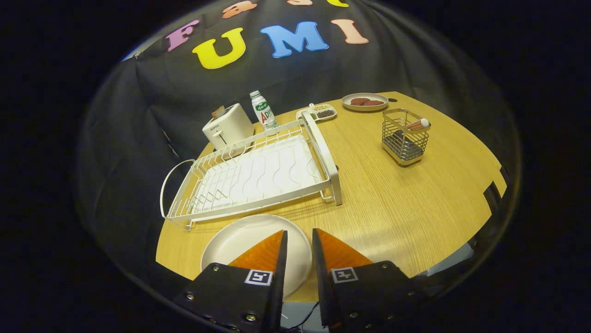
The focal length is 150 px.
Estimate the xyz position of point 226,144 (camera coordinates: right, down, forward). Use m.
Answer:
(-0.246, -0.111, 0.463)

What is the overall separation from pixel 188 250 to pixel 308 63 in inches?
41.89

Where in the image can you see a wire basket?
(405,136)

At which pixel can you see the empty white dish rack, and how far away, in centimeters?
(258, 175), 36.6 centimeters

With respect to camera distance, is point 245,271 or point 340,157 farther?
point 340,157

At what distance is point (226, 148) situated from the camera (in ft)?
1.49

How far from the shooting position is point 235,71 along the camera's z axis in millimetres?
605

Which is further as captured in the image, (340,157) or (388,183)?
(340,157)

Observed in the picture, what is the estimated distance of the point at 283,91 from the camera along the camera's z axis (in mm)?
747

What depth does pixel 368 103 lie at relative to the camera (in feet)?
1.68

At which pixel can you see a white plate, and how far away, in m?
(240, 245), 0.231 m

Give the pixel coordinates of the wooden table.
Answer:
[415,208]

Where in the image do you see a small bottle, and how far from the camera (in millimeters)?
(263, 110), 466 millimeters

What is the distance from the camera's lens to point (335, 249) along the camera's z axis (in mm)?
102

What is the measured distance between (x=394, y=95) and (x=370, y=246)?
81.1cm

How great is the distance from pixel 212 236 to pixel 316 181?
0.27 m

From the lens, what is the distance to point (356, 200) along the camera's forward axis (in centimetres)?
25.0

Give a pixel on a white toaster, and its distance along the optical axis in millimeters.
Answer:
[228, 127], 431 millimeters

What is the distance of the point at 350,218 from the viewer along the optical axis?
228 mm

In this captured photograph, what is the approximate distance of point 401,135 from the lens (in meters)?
0.26

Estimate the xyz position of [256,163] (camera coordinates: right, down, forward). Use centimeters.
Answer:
(-12.0, -3.1, 41.2)

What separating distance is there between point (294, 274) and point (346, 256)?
0.13 meters

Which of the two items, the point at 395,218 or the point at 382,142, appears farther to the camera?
the point at 382,142
